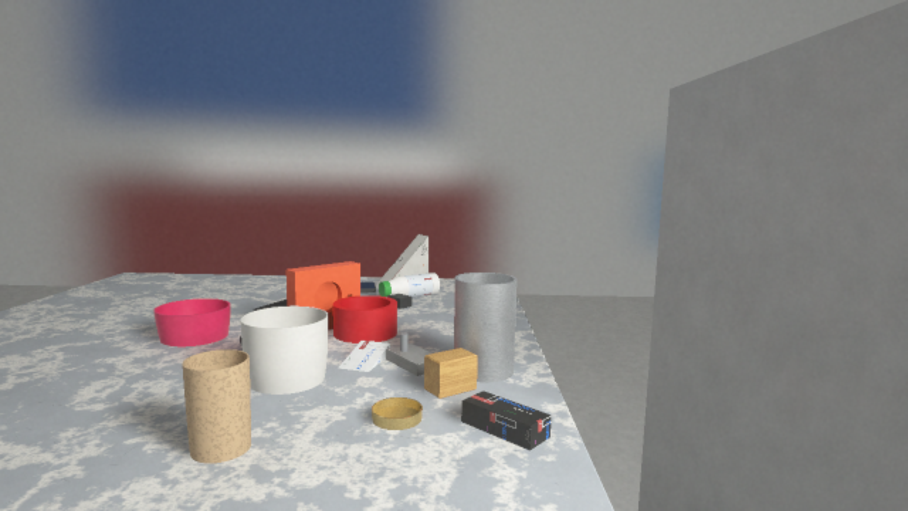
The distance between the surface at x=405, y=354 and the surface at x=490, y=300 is 5.6 inches.
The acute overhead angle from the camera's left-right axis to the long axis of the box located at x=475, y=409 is 42°.
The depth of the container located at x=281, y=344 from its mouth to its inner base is 2.8 inches.
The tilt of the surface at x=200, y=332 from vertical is 8°.
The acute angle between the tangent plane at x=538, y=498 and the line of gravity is 90°.
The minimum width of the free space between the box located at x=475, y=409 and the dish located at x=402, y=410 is 1.5 inches.
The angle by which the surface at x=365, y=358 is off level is 12°.
